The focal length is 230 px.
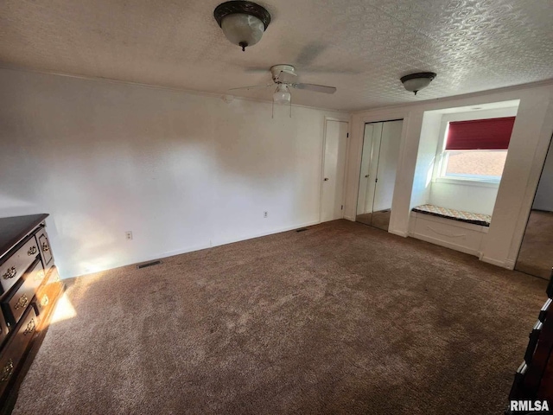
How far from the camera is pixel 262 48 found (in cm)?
169

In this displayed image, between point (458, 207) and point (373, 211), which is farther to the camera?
point (373, 211)

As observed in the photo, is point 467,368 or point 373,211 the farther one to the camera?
point 373,211

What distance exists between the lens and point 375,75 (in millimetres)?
2254

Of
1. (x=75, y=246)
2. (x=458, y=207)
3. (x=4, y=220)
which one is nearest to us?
(x=4, y=220)

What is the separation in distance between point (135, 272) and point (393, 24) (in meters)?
3.35

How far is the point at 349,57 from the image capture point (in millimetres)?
1816

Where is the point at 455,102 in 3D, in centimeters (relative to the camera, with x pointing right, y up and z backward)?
(247, 145, -315)

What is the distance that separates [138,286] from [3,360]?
1165mm

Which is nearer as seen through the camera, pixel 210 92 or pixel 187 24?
pixel 187 24

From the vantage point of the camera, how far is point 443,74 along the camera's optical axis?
7.29ft

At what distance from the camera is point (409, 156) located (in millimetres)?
3789

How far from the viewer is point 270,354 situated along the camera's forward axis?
167cm

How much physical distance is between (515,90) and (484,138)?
3.37 feet

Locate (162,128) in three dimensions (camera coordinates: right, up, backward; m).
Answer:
(-1.42, 0.99, -2.85)

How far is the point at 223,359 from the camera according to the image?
5.35ft

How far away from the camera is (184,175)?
121 inches

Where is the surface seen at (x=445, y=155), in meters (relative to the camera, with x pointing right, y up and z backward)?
(2.94, 0.91, -3.97)

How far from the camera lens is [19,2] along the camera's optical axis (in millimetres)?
1177

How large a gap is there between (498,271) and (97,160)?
498 centimetres

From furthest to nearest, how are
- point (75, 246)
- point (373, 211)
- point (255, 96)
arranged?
point (373, 211), point (255, 96), point (75, 246)

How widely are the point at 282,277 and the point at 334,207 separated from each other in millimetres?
2648

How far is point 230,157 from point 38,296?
2458 mm
